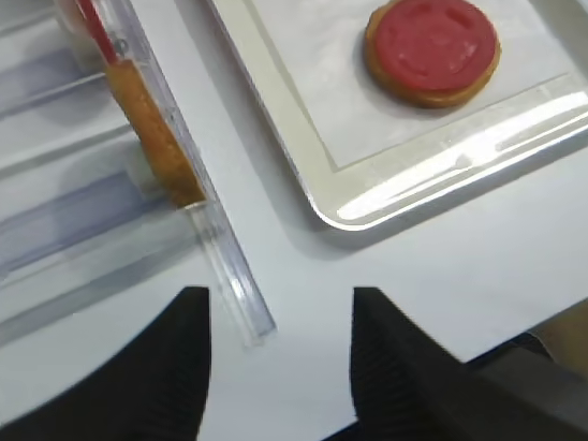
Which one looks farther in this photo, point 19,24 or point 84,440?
point 19,24

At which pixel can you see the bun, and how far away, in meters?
[432, 42], 0.378 meters

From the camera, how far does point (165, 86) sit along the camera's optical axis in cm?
39.2

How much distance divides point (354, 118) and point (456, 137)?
0.247 ft

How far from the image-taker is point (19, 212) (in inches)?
14.11

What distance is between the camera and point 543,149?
0.38 m

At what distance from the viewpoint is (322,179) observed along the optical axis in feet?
1.21

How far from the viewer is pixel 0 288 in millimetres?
343

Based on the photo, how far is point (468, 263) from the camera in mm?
361

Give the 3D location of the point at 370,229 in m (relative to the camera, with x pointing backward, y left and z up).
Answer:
(-0.365, -0.053, -0.006)

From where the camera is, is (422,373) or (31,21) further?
(31,21)

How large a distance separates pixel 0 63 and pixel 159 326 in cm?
38.1

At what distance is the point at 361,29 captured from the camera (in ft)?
1.34

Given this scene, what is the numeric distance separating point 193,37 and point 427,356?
37.2cm

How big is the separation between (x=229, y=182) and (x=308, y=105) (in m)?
0.08

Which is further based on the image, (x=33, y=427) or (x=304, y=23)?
(x=304, y=23)

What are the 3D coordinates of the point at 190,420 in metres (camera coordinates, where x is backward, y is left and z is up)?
(-0.101, 0.020, -0.038)

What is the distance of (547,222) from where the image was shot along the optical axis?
1.218ft
